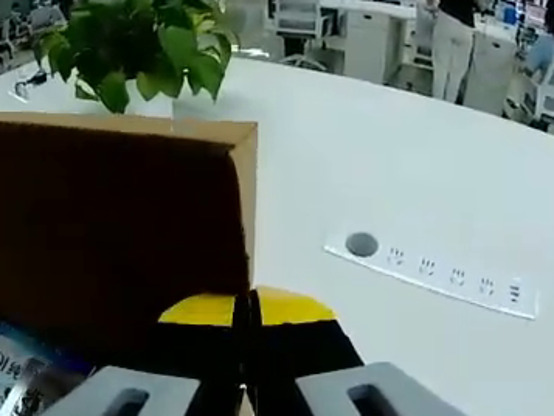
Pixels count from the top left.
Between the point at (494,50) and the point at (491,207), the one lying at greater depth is the point at (494,50).
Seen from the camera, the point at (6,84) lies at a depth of 3 ft.
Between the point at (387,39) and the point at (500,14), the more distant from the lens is the point at (500,14).
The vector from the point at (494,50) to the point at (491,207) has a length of 8 ft.
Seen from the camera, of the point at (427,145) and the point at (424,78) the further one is the point at (424,78).
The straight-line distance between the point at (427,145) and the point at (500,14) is 16 ft.
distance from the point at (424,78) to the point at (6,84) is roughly 10 ft
